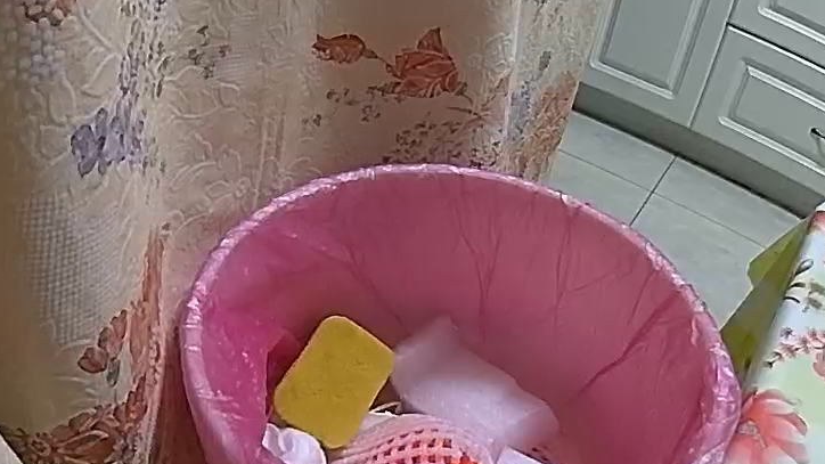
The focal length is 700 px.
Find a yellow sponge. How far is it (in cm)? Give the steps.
Pixel: (339, 373)
Opposite edges: (296, 359), (370, 404)
Size in pixels = √((370 − 296)² + (404 − 359)²) = 87 px
Physical size ≈ 4.9 cm
Depth = focal length × physical size / size in pixels = 700 × 4.9 / 87 = 39.4 cm
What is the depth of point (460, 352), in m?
0.446
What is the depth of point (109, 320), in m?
0.214
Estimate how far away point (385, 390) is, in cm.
45.3
